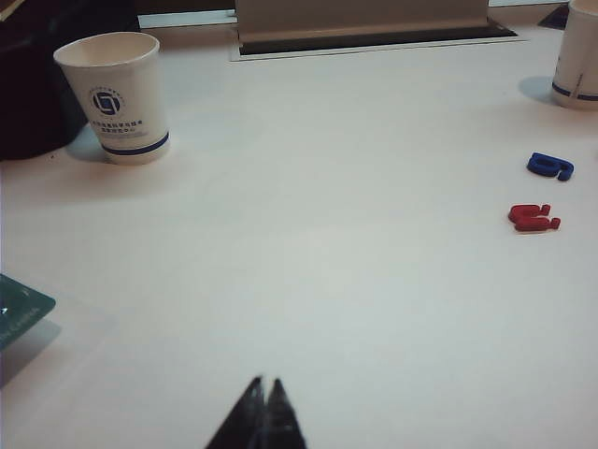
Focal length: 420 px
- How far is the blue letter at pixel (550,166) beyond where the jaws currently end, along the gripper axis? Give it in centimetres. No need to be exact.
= 25
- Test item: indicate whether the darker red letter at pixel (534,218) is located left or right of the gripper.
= right
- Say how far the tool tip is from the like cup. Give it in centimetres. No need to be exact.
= 28
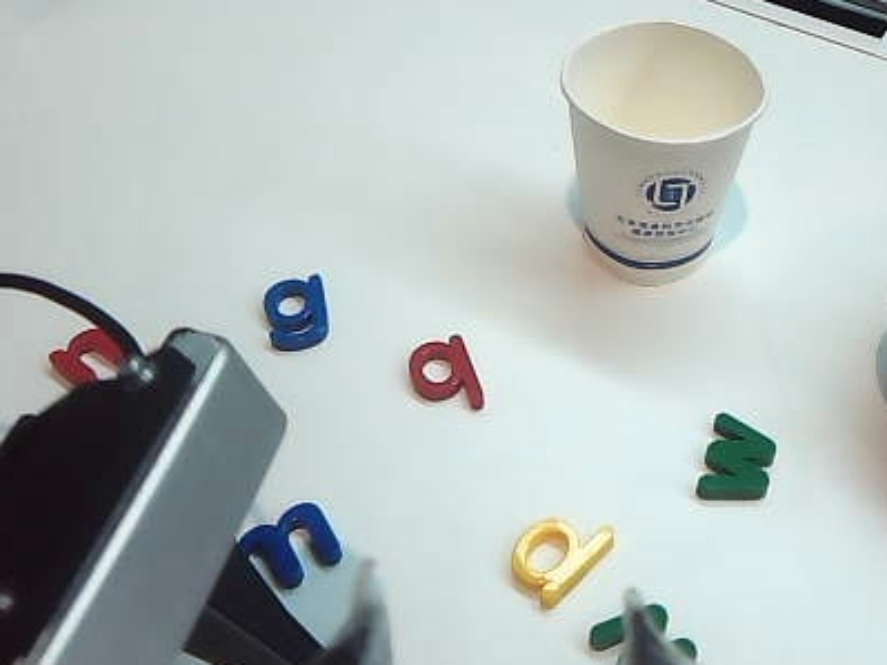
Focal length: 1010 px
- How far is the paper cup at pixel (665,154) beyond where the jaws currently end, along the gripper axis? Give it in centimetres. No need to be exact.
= 25
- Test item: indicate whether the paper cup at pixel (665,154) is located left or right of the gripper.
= right
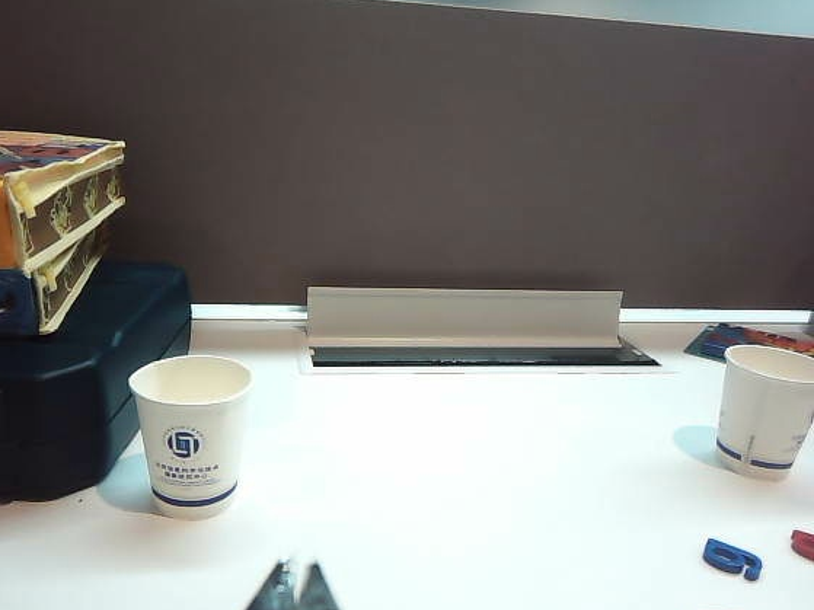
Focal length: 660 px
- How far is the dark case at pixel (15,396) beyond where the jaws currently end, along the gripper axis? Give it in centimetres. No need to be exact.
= 26
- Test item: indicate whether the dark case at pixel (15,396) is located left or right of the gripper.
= left
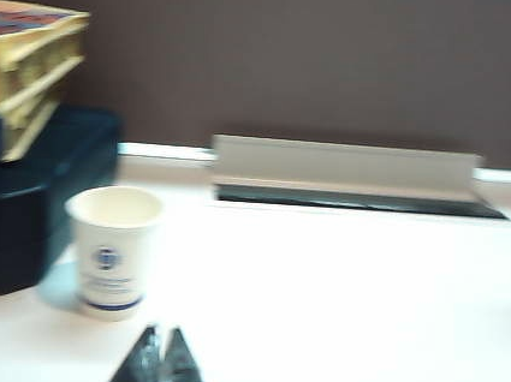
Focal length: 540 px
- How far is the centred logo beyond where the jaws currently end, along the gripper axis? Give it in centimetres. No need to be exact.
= 24
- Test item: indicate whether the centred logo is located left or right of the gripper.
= left
